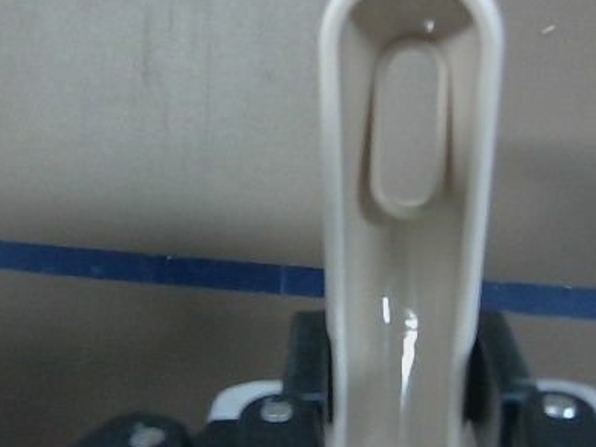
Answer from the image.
1. In terms of distance from the camera, by what margin does the surface at (180, 157) exceed the surface at (388, 372)? A rough figure will do.
Approximately 78mm.
2. I'd like to know the distance between the surface at (388, 372) and the surface at (316, 188). A rough figure will do.
Approximately 82mm.
3. How much farther than the surface at (402, 433) is the surface at (281, 31) from the camera? A rough figure will do.
Approximately 68mm.
4. Distance of the surface at (239, 296) from camera < 500mm?
Yes.
5. Guess how far the surface at (316, 188) is from the lens. A rough figure will do.
Approximately 228mm.
6. Any idea how far the surface at (282, 43) is from the surface at (180, 157)? A rough figure will do.
Approximately 50mm.
7. how far away is the surface at (282, 43) from the camera in this shot
A rough figure will do.
Approximately 230mm.
